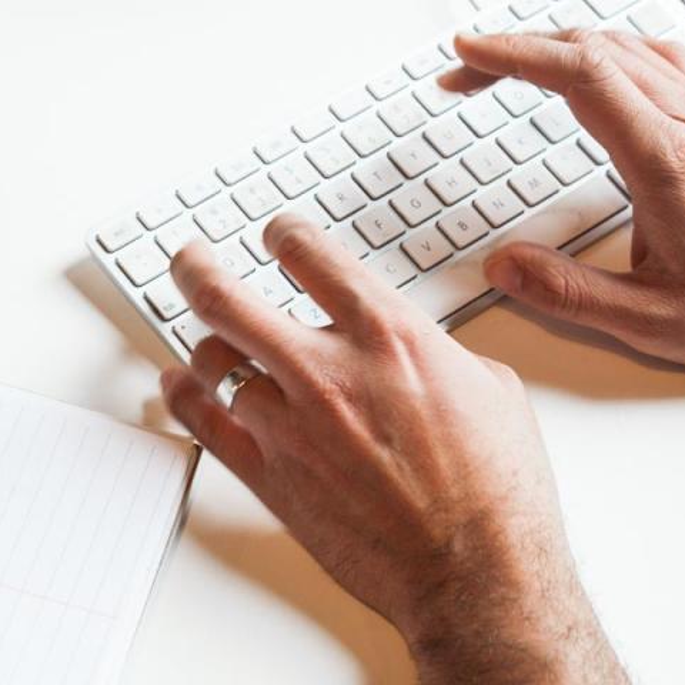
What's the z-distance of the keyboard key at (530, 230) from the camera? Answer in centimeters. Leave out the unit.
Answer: 83.7
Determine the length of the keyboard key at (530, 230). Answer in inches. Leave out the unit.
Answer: 3.6
